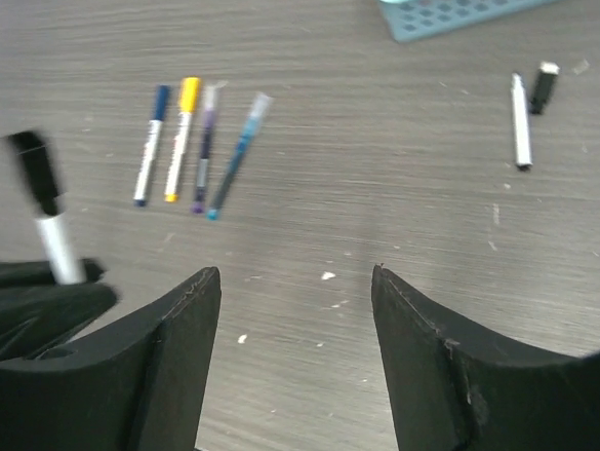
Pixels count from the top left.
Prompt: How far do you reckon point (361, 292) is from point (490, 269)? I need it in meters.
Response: Just about 0.109m.

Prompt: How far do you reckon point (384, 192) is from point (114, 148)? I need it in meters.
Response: Just about 0.328m.

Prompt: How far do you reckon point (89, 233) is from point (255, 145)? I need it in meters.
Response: Just about 0.234m.

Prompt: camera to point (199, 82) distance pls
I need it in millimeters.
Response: Maybe 451mm.

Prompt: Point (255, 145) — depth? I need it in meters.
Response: Depth: 0.417m.

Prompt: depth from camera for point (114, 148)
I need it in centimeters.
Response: The depth is 48.2cm.

